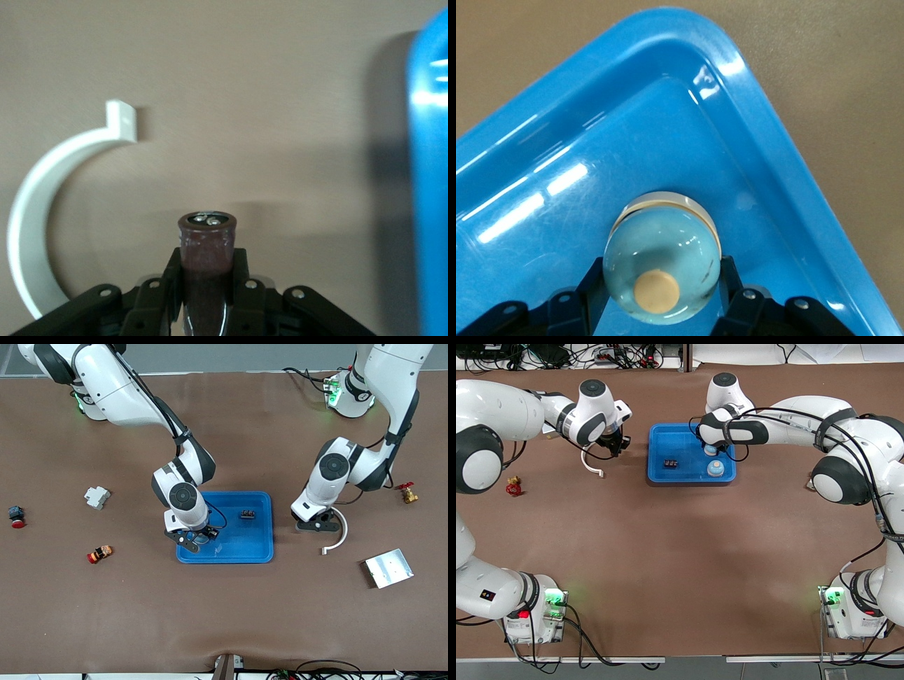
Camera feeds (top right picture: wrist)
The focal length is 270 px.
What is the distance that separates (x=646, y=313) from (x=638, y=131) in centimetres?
9.1

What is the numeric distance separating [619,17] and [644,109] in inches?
1.94

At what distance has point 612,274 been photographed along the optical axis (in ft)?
0.418

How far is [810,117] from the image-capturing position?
14.9cm

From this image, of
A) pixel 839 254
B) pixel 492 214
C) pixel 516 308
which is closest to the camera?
pixel 516 308

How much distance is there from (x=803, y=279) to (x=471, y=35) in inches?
9.15

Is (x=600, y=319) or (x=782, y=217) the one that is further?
(x=600, y=319)

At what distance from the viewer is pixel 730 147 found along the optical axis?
0.482 feet

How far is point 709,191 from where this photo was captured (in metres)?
0.154

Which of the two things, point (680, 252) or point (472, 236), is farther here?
point (472, 236)

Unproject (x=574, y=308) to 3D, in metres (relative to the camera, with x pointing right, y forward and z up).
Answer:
(-0.042, 0.104, -0.054)

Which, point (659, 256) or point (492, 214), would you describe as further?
point (492, 214)

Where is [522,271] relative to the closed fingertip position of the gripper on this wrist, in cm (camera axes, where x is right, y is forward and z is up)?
(-8.7, 0.0, -0.3)

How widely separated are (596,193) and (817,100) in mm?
134

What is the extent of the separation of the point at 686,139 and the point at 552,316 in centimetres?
10.0

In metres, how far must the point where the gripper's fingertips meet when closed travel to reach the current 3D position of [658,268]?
0.046

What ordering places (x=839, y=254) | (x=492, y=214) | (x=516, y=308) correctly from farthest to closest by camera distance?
1. (x=492, y=214)
2. (x=839, y=254)
3. (x=516, y=308)

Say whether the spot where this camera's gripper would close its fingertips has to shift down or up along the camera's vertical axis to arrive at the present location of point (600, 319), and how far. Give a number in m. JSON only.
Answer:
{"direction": "down", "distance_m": 0.035}

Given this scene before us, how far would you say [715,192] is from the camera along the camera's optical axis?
0.154 meters

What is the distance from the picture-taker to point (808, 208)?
12.4 centimetres

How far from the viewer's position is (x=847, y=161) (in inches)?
6.00

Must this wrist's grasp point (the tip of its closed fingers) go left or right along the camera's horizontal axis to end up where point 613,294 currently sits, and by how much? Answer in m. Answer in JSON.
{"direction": "left", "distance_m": 0.022}

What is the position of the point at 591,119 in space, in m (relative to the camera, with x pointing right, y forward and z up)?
(-0.047, 0.142, 0.026)

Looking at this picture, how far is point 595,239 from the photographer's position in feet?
0.526

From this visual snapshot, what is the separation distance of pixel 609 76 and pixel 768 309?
118mm

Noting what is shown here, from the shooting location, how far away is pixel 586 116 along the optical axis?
0.136m

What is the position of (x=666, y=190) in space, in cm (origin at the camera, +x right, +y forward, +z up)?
(-0.8, 15.5, -1.2)
